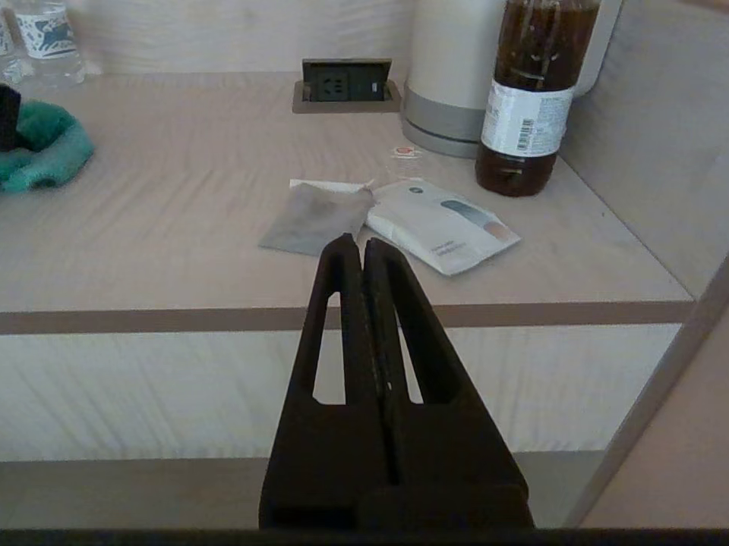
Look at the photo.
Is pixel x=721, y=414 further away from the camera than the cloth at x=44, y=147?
No.

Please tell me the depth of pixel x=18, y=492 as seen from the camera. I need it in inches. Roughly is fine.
It's roughly 37 in from the lens.

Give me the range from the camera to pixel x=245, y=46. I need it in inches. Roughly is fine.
30 in.

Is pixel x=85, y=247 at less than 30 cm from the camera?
No.

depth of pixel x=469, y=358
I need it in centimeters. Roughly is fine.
38 cm or so.

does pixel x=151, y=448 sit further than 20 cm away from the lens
Yes.

